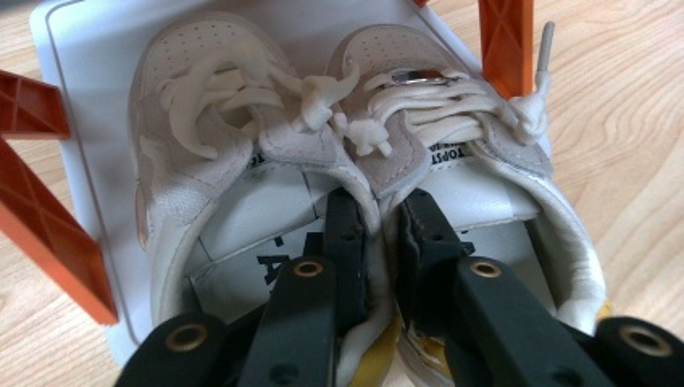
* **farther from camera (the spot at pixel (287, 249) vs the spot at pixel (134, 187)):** the spot at pixel (134, 187)
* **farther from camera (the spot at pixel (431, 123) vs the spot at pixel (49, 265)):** the spot at pixel (49, 265)
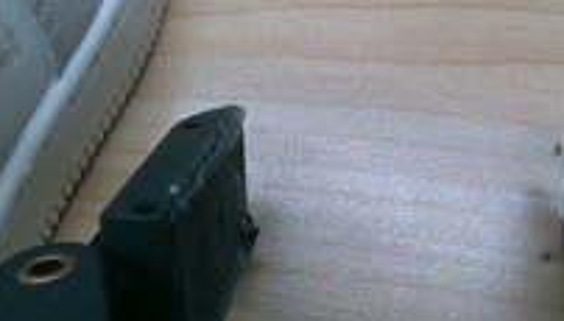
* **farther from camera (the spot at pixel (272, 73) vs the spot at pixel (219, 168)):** the spot at pixel (272, 73)
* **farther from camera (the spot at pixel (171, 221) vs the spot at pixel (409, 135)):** the spot at pixel (409, 135)
